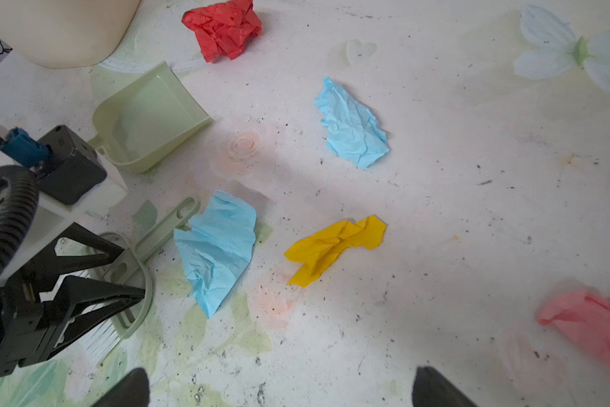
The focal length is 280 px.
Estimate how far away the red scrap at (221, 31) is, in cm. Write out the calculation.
Real size ≈ 7.7 cm
Opposite edges: (196, 38), (261, 22)
Size in pixels = sqrt((261 - 196)^2 + (38 - 22)^2) = 67 px
Depth = focal length * real size / size in pixels = 280 * 7.7 / 67 = 32.2 cm
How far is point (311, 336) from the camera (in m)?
0.218
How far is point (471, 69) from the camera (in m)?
0.262
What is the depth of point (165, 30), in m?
0.405
